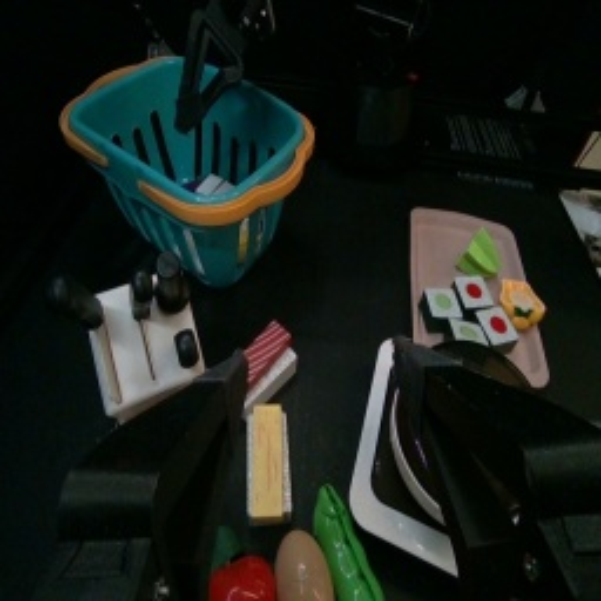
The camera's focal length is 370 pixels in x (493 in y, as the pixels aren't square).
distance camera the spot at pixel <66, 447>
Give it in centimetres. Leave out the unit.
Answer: 30.6
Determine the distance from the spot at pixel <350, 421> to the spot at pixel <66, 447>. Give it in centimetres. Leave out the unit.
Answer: 24.4
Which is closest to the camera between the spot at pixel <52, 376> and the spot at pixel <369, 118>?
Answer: spot at pixel <52, 376>
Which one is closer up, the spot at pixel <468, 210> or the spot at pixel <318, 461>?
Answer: spot at pixel <318, 461>
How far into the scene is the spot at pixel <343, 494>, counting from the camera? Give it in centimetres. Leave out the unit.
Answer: 30.1
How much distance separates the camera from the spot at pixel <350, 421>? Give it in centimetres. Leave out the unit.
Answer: 33.6
